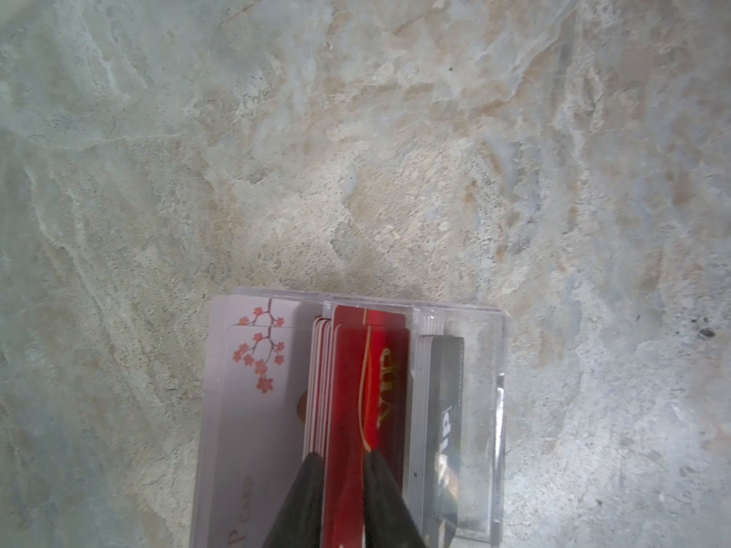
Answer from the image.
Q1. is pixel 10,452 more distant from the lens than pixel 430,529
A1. Yep

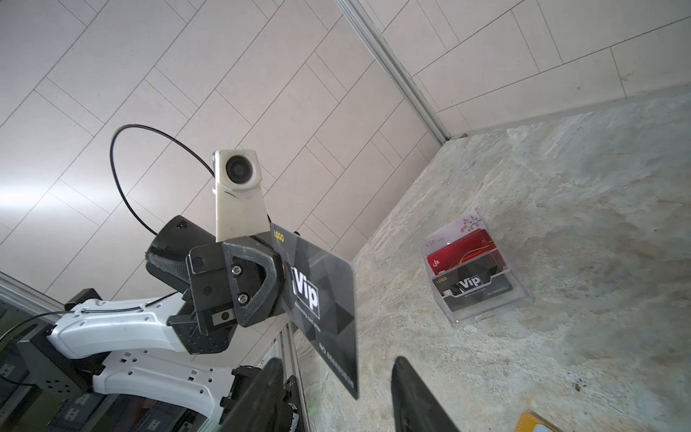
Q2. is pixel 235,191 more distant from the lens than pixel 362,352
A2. Nope

